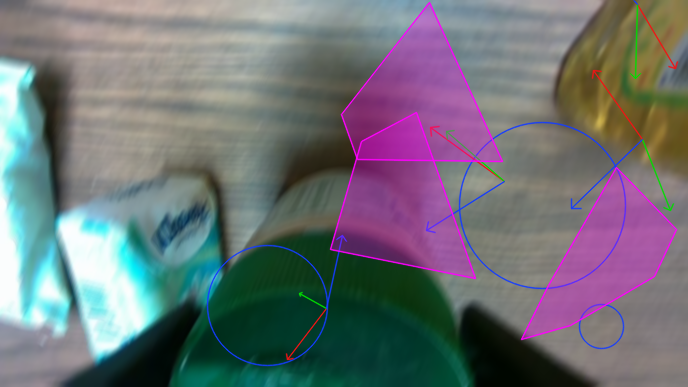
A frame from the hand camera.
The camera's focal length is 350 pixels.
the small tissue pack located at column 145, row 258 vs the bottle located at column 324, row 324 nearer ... bottle
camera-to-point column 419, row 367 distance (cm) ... 7
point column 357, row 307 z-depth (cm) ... 6
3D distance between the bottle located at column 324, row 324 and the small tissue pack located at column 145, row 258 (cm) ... 7
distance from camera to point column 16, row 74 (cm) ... 12
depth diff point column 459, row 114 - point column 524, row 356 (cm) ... 7
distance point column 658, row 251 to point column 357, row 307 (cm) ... 15
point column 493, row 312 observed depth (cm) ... 16
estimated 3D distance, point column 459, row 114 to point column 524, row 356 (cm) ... 9
